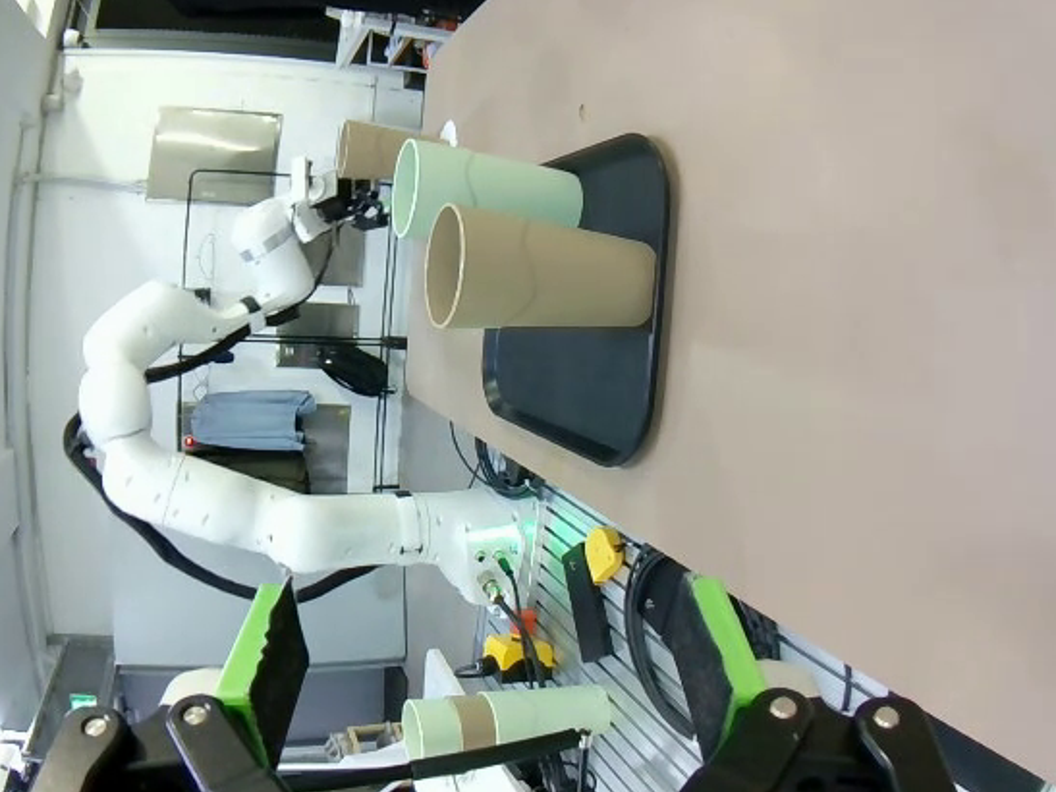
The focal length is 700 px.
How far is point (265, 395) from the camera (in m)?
4.07
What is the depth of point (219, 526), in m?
0.94
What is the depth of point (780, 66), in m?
0.37
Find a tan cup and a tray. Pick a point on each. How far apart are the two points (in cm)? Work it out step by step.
Tan cup: pixel (499, 267), depth ≈ 43.9 cm
Tray: pixel (576, 387), depth ≈ 61.8 cm
Difference in the image plane ≈ 10.5 cm
Depth difference = 61.8 − 43.9 = 17.9 cm
Distance = √(difference in the image plane² + depth difference²) = √(10.5² + 17.9²) = 20.8 cm
